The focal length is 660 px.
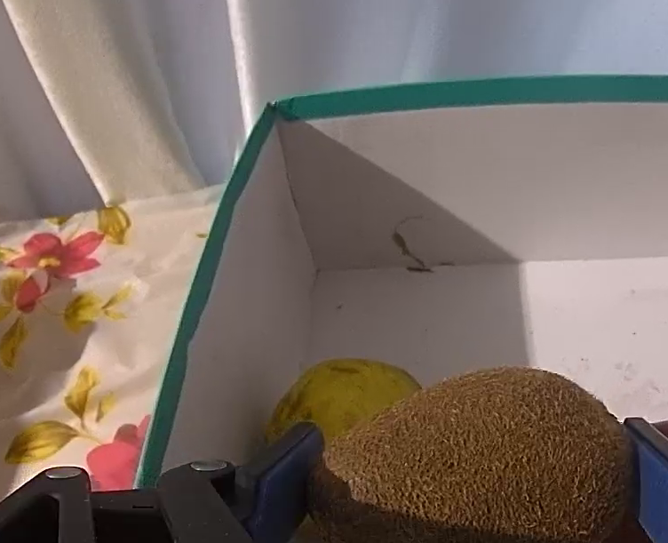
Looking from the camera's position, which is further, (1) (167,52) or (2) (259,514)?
(1) (167,52)

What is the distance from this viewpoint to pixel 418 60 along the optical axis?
1.176ft

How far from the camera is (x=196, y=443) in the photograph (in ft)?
0.658

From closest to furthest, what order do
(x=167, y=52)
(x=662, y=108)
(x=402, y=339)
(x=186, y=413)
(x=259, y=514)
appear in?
(x=259, y=514) → (x=186, y=413) → (x=662, y=108) → (x=402, y=339) → (x=167, y=52)

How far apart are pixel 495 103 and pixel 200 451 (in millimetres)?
184

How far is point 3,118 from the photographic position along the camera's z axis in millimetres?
421

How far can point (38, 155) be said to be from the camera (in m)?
0.442

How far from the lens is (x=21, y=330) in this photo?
0.376 meters

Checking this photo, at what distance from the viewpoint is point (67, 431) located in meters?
0.320

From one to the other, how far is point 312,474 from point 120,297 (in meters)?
0.283

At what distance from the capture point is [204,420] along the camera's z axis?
0.684 ft

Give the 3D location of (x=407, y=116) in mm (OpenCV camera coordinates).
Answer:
(31, -68, 285)

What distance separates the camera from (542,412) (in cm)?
11.8

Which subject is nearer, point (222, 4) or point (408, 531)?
point (408, 531)

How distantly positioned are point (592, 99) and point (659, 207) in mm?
74

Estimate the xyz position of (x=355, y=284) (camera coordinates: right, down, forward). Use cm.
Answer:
(1.1, 0.7, 34.9)

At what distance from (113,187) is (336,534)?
1.148 feet

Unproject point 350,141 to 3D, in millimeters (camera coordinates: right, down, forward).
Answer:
(7, -59, 298)

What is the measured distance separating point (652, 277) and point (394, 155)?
14.6 cm

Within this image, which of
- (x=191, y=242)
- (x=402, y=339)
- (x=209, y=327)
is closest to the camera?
(x=209, y=327)

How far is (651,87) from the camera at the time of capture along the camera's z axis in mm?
254

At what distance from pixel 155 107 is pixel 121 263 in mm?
98

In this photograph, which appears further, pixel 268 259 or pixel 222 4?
pixel 222 4
